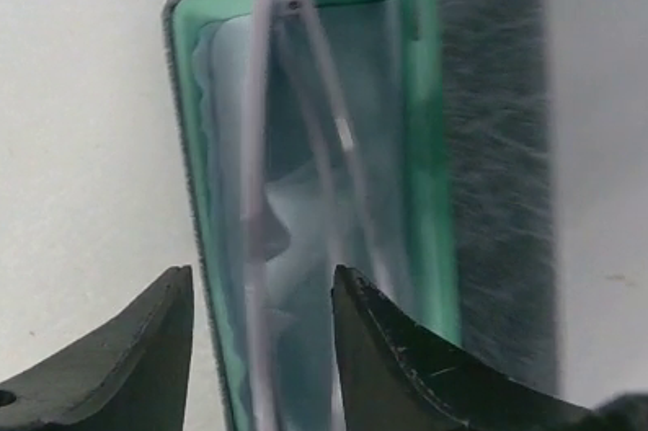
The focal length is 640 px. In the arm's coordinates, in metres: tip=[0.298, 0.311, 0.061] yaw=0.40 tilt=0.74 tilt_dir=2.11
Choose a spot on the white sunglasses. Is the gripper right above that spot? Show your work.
White sunglasses: pixel (255, 139)
Spot straight below the gripper: (280, 248)
Offset right in the image ~ -0.006 m
Offset up in the image ~ 0.031 m
Image right, in the arm's axes = (cos(yaw), sin(yaw)) = (cos(0.40), sin(0.40)) = (0.921, 0.389)
Image up, in the arm's axes = (-sin(yaw), cos(yaw)) = (-0.389, 0.921)
Move = offset right * image right + offset up * image up = -0.006 * (0.921, 0.389) + 0.031 * (-0.389, 0.921) = (-0.018, 0.026) m
Goal = tip + move = (0.298, 0.311) + (-0.018, 0.026) = (0.280, 0.337) m
Distance to move = sqrt((-0.018)**2 + 0.026**2) = 0.032 m
Lined up (within 0.02 m)? 0.032 >= 0.02, so no
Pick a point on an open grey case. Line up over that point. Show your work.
Open grey case: pixel (488, 139)
Spot straight below the gripper: (280, 248)
Offset right in the image ~ 0.042 m
Offset up in the image ~ 0.034 m
Image right, in the arm's axes = (cos(yaw), sin(yaw)) = (cos(0.40), sin(0.40)) = (0.921, 0.389)
Image up, in the arm's axes = (-sin(yaw), cos(yaw)) = (-0.389, 0.921)
Move = offset right * image right + offset up * image up = 0.042 * (0.921, 0.389) + 0.034 * (-0.389, 0.921) = (0.025, 0.048) m
Goal = tip + move = (0.298, 0.311) + (0.025, 0.048) = (0.323, 0.359) m
Distance to move = sqrt(0.025**2 + 0.048**2) = 0.054 m
Lined up to begin with (within 0.02 m)? 0.054 >= 0.02, so no
